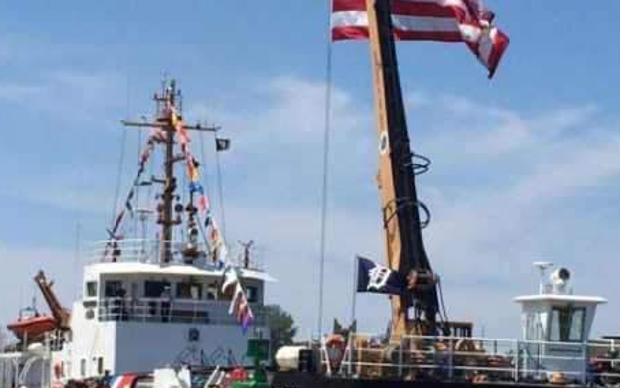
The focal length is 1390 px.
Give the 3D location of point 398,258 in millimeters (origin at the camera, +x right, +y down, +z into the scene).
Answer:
(2056, 1513, 32684)

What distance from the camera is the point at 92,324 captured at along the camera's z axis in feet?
168

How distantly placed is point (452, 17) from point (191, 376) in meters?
18.5

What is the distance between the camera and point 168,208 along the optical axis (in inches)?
2200

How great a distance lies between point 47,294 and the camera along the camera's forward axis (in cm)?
6700

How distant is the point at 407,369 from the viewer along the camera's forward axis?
30.1m

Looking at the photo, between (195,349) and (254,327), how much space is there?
226cm

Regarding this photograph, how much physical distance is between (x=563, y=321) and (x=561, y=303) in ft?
1.35

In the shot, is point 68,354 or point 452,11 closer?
point 452,11

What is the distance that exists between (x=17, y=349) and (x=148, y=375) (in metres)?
25.0

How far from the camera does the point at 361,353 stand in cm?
3087

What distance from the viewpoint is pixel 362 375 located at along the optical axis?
101ft

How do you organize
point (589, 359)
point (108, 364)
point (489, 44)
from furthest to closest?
point (108, 364)
point (489, 44)
point (589, 359)

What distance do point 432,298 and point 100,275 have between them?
68.7ft

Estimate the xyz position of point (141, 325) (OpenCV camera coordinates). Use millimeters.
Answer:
(-5999, 4682, 49675)

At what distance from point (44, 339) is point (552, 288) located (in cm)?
3598

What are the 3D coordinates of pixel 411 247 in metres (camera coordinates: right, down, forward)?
(2.36, 1.25, 32.52)

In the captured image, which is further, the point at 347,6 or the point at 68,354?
the point at 68,354

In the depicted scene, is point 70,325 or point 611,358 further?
point 70,325

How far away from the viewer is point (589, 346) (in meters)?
28.1

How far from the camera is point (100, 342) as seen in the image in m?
50.3

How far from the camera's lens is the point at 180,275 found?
50424mm

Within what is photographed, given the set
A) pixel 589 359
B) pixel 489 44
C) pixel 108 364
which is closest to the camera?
pixel 589 359
